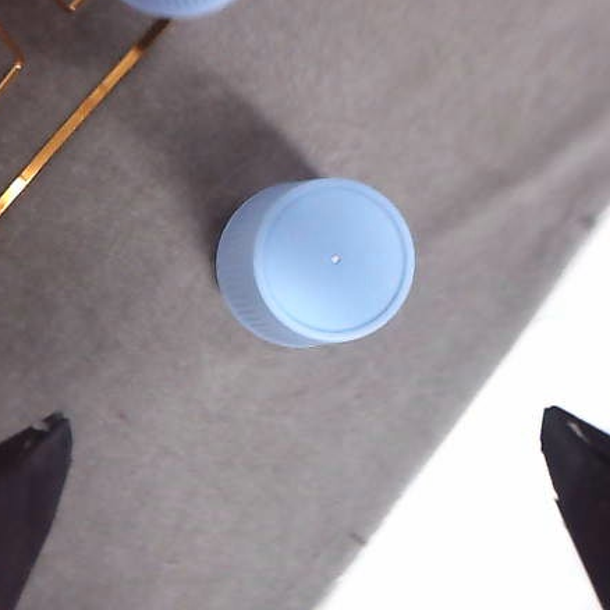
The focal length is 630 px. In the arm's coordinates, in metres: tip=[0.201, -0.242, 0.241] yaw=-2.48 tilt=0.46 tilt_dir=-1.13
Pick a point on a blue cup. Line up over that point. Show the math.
Blue cup: at (315, 254)
Spot straight below the gripper: (268, 366)
Offset right in the image ≈ 0.011 m
Offset up in the image ≈ 0.045 m
Image right, in the arm's axes = (cos(yaw), sin(yaw)) = (cos(-2.48), sin(-2.48)) = (-0.789, -0.614)
Image up, in the arm's axes = (-sin(yaw), cos(yaw)) = (0.614, -0.789)
Move = offset right · image right + offset up · image up = 0.011 · (-0.789, -0.614) + 0.045 · (0.614, -0.789) = (0.019, -0.042) m
New position = tip + move = (0.201, -0.242) + (0.019, -0.042) = (0.220, -0.284) m
Distance to move = √(0.019² + (-0.042)²) = 0.046 m
Lined up to begin with (within 0.02 m)? 0.046 ≥ 0.02, so no
